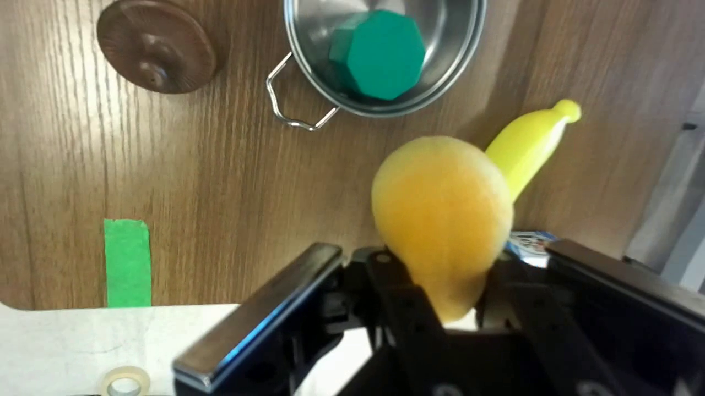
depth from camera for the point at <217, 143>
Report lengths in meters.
0.218

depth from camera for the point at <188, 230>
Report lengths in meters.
0.233

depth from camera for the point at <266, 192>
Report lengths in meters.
0.236

